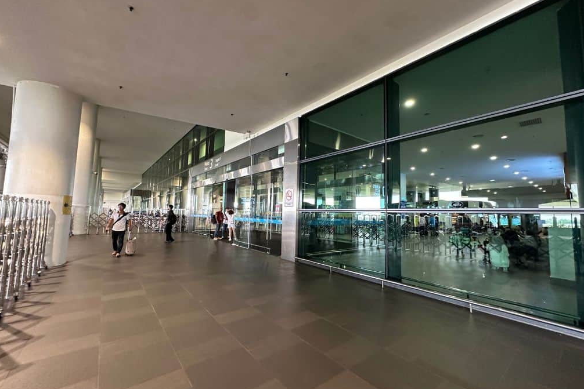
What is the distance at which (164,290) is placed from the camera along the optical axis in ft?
12.9

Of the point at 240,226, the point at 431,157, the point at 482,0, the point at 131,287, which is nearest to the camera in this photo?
the point at 482,0

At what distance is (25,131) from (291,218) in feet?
20.4

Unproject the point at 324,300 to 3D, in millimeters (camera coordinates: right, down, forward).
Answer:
(498, 1606, 3748)

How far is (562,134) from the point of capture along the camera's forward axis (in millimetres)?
3225

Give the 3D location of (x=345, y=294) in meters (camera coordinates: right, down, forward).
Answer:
(0.87, 1.64, 4.06)

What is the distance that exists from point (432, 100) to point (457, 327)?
3.79m

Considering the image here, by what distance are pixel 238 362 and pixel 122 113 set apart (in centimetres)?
1317

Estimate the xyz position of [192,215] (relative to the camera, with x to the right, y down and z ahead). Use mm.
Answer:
(-5867, 1277, 14574)

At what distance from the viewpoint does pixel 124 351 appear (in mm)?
2219

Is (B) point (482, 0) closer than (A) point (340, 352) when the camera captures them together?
No

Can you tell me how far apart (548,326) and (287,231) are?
5.29 m

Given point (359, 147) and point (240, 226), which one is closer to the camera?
point (359, 147)

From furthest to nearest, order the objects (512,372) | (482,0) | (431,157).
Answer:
(431,157), (482,0), (512,372)

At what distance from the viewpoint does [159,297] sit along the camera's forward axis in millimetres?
3632

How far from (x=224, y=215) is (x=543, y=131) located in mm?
9913

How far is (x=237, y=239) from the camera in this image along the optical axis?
33.7ft

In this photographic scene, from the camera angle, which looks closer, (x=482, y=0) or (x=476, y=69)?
(x=482, y=0)

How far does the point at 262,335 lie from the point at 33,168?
20.0 ft

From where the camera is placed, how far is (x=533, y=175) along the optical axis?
3.47m

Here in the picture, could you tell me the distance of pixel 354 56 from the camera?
4.55 metres

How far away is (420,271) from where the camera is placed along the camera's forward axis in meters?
5.09

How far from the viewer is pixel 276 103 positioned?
6677mm
